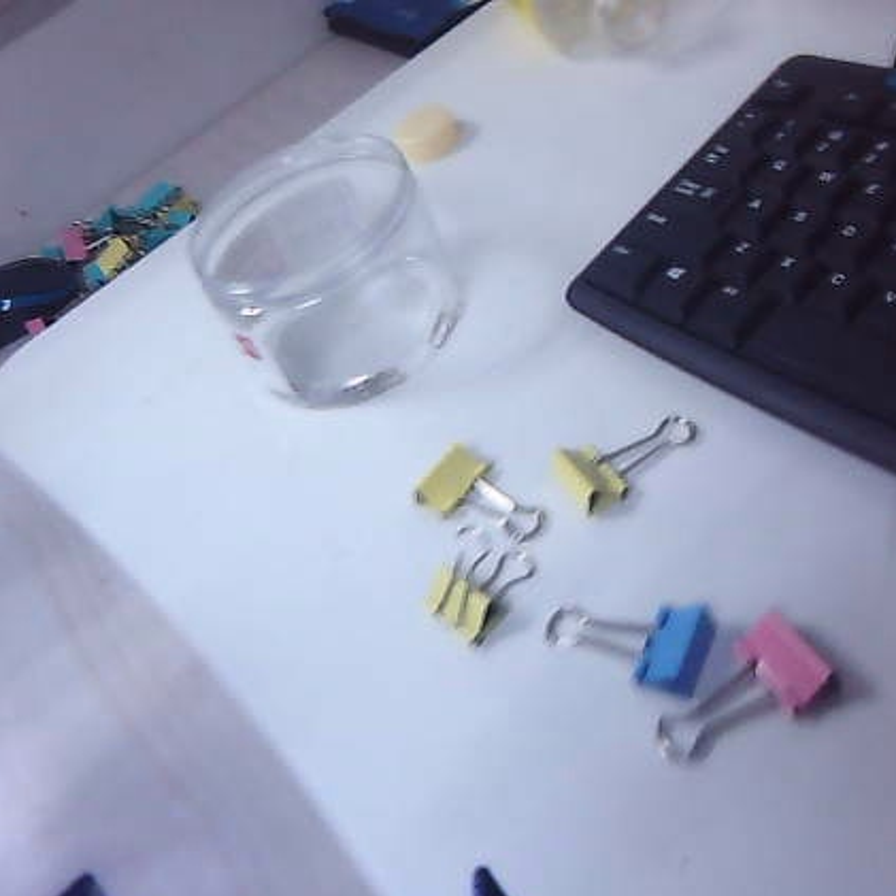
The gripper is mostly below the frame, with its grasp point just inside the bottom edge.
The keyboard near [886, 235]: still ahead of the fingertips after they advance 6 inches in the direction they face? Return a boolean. True
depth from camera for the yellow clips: The distance from the camera to the yellow clips is 12.6 inches.
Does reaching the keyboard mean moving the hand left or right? In the photo, the keyboard is found to the right of the gripper.
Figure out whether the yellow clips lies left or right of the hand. In the photo, the yellow clips are found to the right of the gripper.
